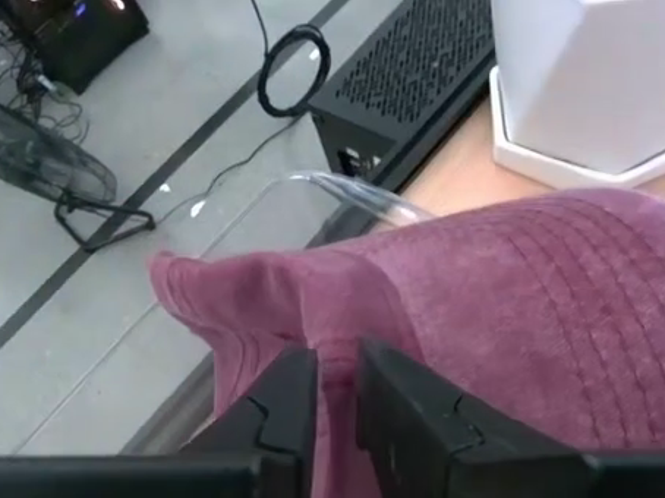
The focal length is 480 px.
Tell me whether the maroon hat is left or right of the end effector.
Easy: right.
